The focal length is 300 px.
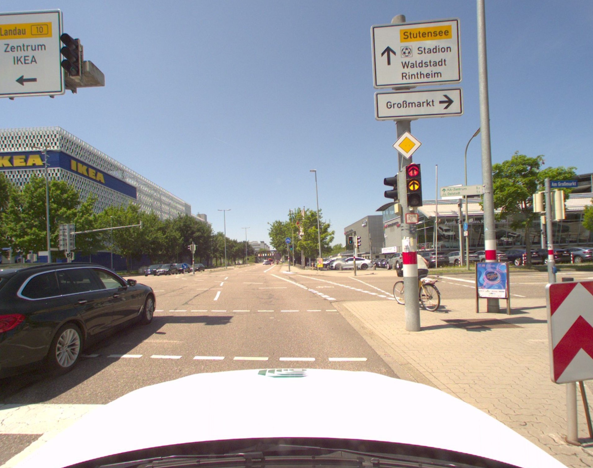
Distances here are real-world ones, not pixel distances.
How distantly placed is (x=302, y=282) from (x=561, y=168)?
1744 cm

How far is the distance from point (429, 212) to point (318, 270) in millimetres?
23088

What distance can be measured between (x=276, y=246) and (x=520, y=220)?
50074mm

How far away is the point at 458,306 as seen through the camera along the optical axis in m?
8.44

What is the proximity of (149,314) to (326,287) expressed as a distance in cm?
904

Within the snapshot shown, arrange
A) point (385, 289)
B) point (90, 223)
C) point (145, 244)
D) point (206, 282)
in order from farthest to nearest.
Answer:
point (145, 244) → point (90, 223) → point (206, 282) → point (385, 289)

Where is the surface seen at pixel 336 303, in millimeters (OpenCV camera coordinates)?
(1244, 2206, 9489)

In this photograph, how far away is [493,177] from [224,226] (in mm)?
38602

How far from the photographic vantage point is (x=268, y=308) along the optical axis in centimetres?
863

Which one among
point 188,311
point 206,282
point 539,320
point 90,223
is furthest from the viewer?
point 90,223

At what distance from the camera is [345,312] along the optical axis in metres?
7.97

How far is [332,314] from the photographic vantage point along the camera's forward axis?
308 inches

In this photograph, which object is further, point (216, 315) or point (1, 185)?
point (1, 185)

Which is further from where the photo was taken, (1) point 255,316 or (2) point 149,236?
(2) point 149,236

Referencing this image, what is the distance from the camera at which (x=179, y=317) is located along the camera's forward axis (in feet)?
24.5

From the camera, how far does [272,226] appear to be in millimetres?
67727

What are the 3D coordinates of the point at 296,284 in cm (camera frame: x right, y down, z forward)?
(-2, 273, 1594)

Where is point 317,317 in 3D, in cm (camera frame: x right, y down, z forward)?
(51, 206, 738)

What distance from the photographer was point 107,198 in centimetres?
7322

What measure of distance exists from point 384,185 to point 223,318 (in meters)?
4.86

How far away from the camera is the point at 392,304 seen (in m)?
9.10

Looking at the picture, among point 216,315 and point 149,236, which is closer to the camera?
point 216,315

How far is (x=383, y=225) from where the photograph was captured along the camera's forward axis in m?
76.7
